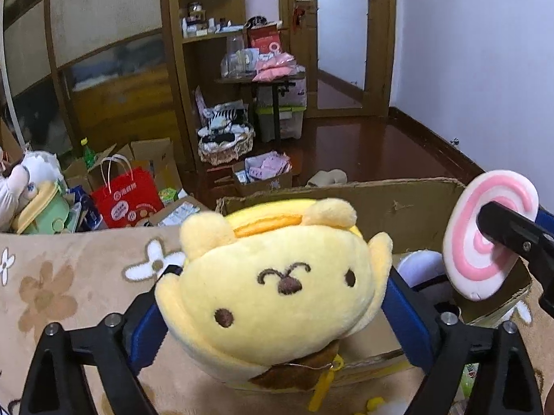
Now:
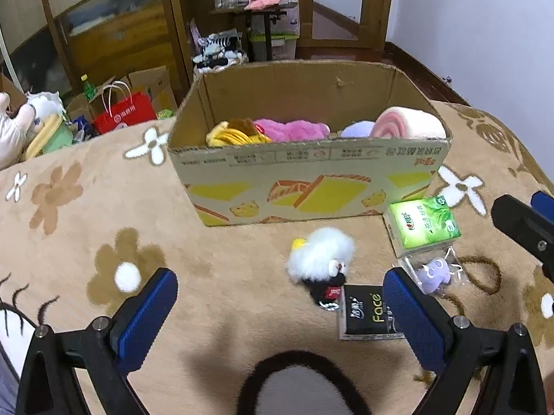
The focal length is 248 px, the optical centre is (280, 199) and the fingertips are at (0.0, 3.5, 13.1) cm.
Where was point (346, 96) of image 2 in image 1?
[400, 217]
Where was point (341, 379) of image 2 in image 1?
out of view
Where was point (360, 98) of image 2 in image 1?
[415, 220]
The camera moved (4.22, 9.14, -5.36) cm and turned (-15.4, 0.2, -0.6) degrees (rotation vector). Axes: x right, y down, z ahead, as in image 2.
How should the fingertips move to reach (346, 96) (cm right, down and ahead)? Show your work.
Same point in image 1: (400, 217)
Lens distortion: too large to triangulate
Estimated depth ≈ 28.8 cm
Right of the camera ≈ 8.4 cm
Down from the camera ≈ -13.1 cm
Offset = (right, down, depth) − fingertips = (8.4, -13.1, 28.8) − (0.0, 3.5, 13.1) = (8.4, -16.6, 15.7) cm
Between the fingers? no
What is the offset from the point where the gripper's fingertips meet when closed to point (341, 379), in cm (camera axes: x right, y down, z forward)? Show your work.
Same point in image 1: out of view, so can't triangulate
Estimated depth ≈ 16.4 cm
Right of the camera ≈ 5.1 cm
Down from the camera ≈ 15.2 cm
Offset = (right, down, depth) − fingertips = (5.1, 15.2, 16.4) − (0.0, 3.5, 13.1) = (5.1, 11.7, 3.3) cm
Between the fingers? no
